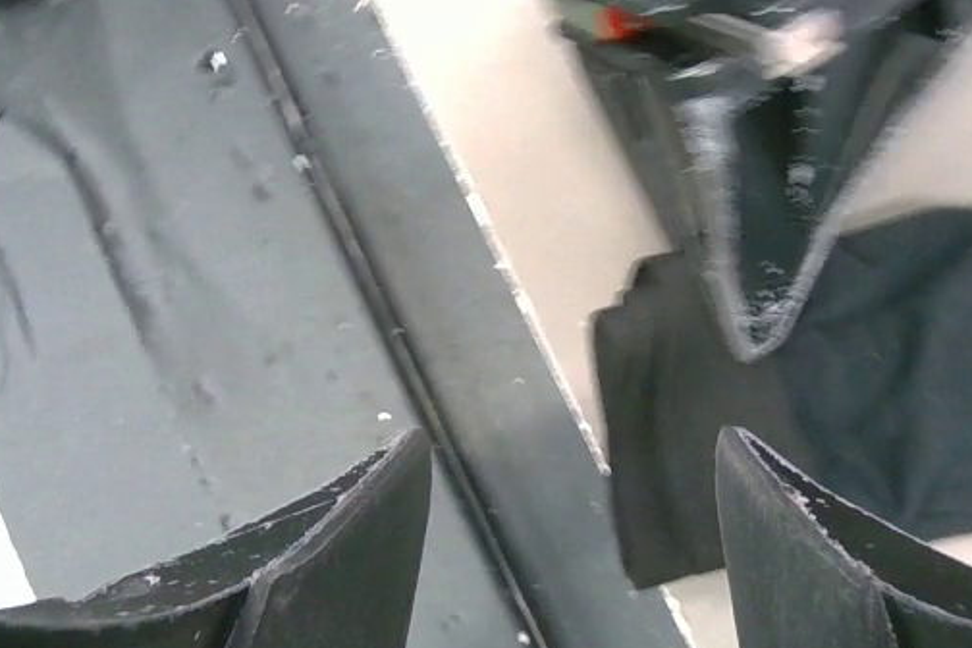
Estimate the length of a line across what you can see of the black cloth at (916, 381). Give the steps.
True size ≈ 9.0 cm
Opposite edges: (894, 222), (938, 535)
Size in the image = sqrt((938 - 894)^2 + (535 - 222)^2) = 316 px
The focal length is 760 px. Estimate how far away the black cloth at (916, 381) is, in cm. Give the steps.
Depth = focal length * true size / size in the image = 760 * 9.0 / 316 = 21.6 cm
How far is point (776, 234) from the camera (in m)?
0.172
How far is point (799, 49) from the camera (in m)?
0.111
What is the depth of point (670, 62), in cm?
13.1
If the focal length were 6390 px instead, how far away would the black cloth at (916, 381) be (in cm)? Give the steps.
Depth = focal length * true size / size in the image = 6390 * 9.0 / 316 = 182.0 cm
